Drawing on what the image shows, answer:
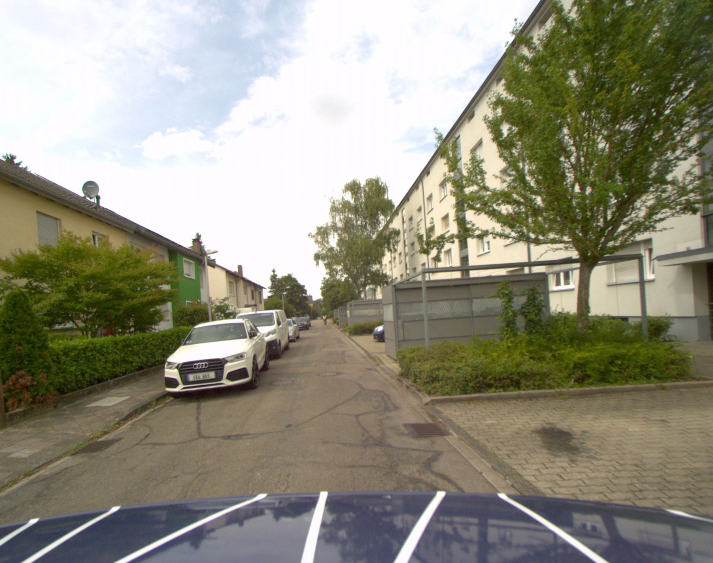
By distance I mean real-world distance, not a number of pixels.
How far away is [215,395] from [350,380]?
317cm

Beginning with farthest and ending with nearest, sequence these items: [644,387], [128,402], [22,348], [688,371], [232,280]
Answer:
[232,280]
[688,371]
[128,402]
[644,387]
[22,348]

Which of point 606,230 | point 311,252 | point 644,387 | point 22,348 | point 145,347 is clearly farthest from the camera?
point 311,252

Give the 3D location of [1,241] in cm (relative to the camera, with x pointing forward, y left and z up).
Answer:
(892, 994, 112)

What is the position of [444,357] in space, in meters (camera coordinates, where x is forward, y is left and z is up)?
(6.90, -1.67, -1.52)

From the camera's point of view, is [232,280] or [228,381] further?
[232,280]

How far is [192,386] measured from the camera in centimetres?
608

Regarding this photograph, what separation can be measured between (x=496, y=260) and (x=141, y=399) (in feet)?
64.5

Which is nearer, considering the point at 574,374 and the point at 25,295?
the point at 574,374

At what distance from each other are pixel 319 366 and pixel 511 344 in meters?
5.73

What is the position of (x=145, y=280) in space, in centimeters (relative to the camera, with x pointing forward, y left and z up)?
(1034, 667, 5)

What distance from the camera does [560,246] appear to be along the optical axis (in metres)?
6.01

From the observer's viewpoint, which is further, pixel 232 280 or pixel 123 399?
pixel 232 280

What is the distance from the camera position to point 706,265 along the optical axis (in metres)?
9.61

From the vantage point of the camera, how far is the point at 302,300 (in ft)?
255

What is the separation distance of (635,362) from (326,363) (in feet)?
25.3

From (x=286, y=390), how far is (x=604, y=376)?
5911 mm

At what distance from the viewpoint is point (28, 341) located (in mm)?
5303

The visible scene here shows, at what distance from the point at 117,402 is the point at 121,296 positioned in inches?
117

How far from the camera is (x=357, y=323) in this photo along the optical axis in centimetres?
2310

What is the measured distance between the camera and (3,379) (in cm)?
488

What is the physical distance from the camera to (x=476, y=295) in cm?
1026

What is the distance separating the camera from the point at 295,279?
7842 centimetres
